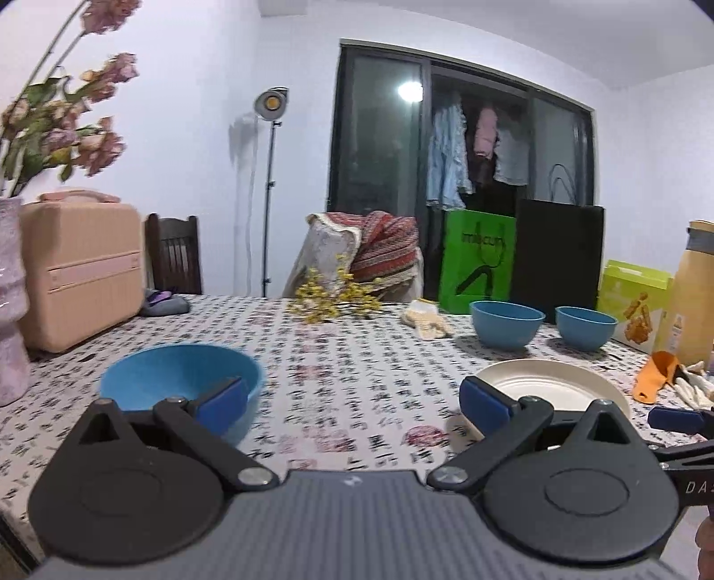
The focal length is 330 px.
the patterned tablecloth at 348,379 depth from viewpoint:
450 mm
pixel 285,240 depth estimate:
2089 mm
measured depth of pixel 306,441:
304 mm
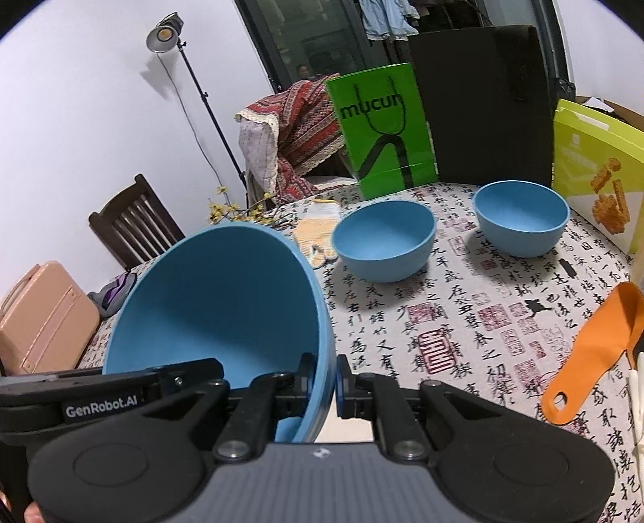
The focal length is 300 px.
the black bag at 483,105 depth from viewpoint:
423 mm
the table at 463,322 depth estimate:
338 mm
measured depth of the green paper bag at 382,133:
540 mm
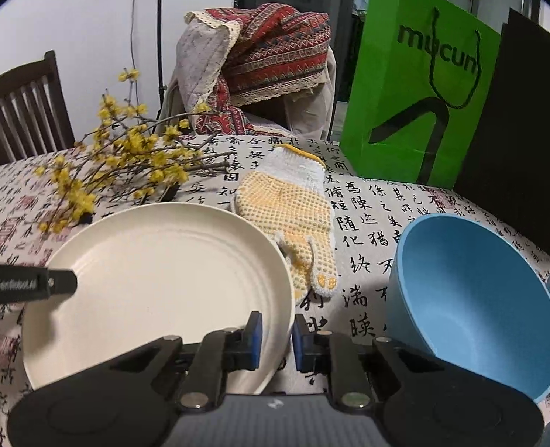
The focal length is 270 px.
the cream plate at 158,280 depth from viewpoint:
184 mm
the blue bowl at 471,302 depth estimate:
185 mm
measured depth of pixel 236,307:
171 mm
